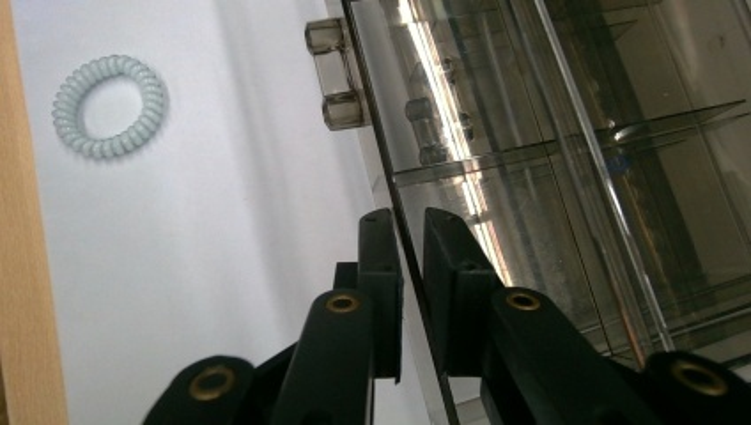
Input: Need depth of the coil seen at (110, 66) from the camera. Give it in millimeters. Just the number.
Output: 195
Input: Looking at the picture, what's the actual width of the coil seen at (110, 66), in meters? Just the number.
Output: 0.055
